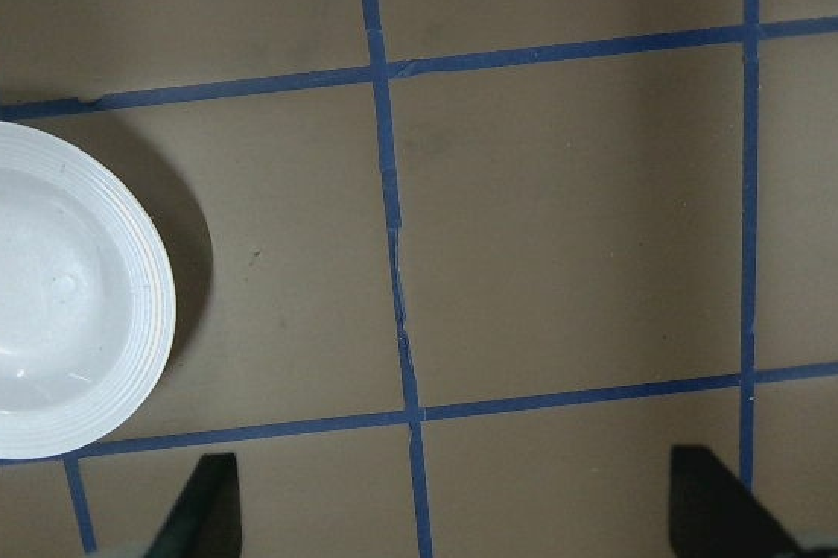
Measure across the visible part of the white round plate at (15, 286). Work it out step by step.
Physical span ~ 21.5 cm
Edges: (41, 131), (41, 458)
Span in pixels = 458 - 131 = 327 px
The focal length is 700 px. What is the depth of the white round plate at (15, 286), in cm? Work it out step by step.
Depth = focal length * physical span / span in pixels = 700 * 21.5 / 327 = 46.0 cm
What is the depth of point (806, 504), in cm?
52.2
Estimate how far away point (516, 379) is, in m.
0.493
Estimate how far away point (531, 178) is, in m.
0.463
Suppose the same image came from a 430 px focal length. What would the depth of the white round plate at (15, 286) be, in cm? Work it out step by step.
Depth = focal length * physical span / span in pixels = 430 * 21.5 / 327 = 28.3 cm
